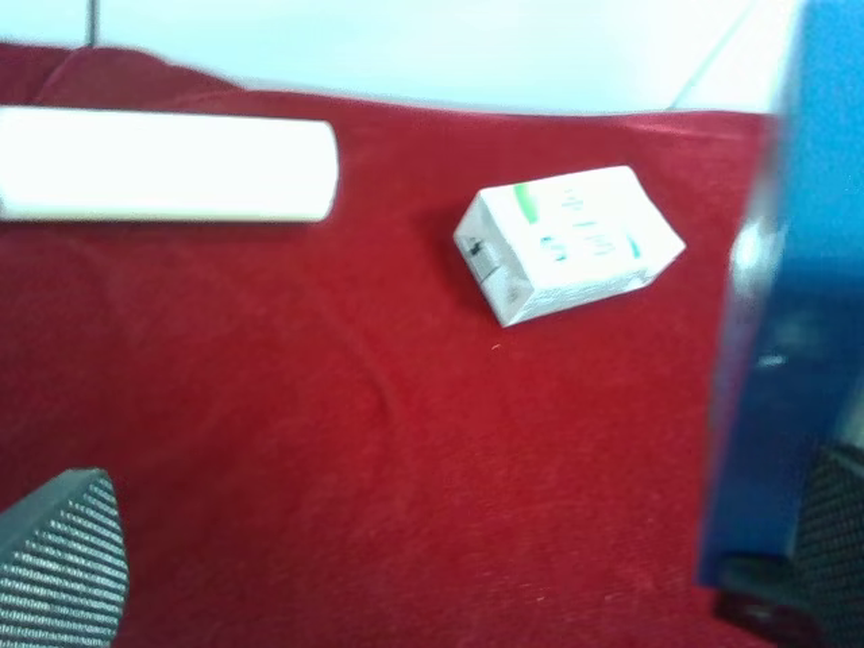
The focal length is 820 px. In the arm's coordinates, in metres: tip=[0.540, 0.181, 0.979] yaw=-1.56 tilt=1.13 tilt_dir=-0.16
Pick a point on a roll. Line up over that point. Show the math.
Roll: pixel (161, 165)
Where the gripper would land: below the picture
Gap right in the picture ~ -0.071 m
Gap up in the picture ~ 0.244 m
Picture right, in the arm's axes = (cos(yaw), sin(yaw)) = (cos(-1.56), sin(-1.56)) = (0.011, -1.000)
Picture up, in the arm's axes = (-sin(yaw), cos(yaw)) = (1.000, 0.011)
Move = gap right * picture right + gap up * picture up = -0.071 * (0.011, -1.000) + 0.244 * (1.000, 0.011) = (0.243, 0.074) m
Goal = tip + move = (0.540, 0.181) + (0.243, 0.074) = (0.783, 0.255) m
Distance to move = sqrt(0.243**2 + 0.074**2) = 0.254 m
Already lined up (within 0.02 m)? 0.254 >= 0.02, so no
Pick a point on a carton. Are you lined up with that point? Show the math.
Carton: pixel (567, 243)
Where the gripper would land: below the picture
Gap right in the picture ~ 0.134 m
Gap up in the picture ~ 0.256 m
Picture right, in the arm's axes = (cos(yaw), sin(yaw)) = (cos(-1.56), sin(-1.56)) = (0.011, -1.000)
Picture up, in the arm's axes = (-sin(yaw), cos(yaw)) = (1.000, 0.011)
Move = gap right * picture right + gap up * picture up = 0.134 * (0.011, -1.000) + 0.256 * (1.000, 0.011) = (0.257, -0.131) m
Goal = tip + move = (0.540, 0.181) + (0.257, -0.131) = (0.797, 0.050) m
Distance to move = sqrt(0.257**2 + (-0.131)**2) = 0.288 m
Lined up (within 0.02 m)? 0.288 >= 0.02, so no
